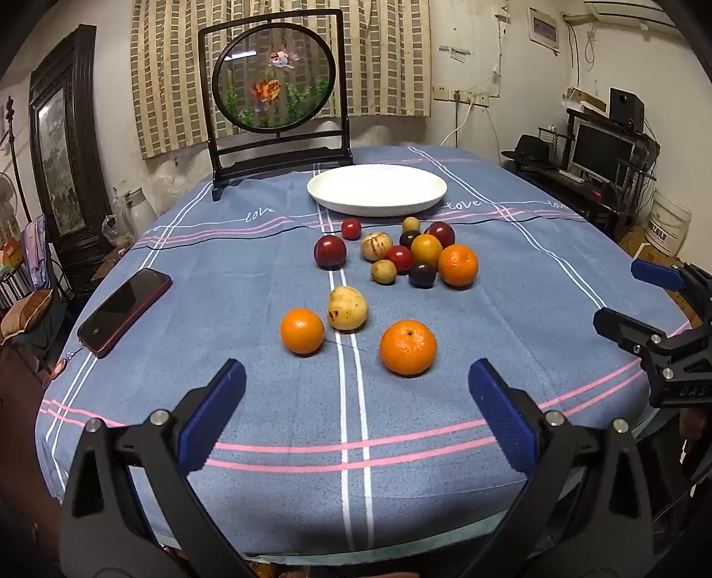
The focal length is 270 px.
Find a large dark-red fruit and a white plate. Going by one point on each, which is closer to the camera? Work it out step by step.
Large dark-red fruit: pixel (329, 249), depth ≈ 30.6 cm
White plate: pixel (357, 189), depth ≈ 52.1 cm
Compare the depths: 30.6 < 52.1
Closer: large dark-red fruit
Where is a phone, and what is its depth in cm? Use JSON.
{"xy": [127, 303], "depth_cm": 26.5}
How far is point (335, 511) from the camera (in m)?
0.115
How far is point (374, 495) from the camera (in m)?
0.122
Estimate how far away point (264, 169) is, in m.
0.621
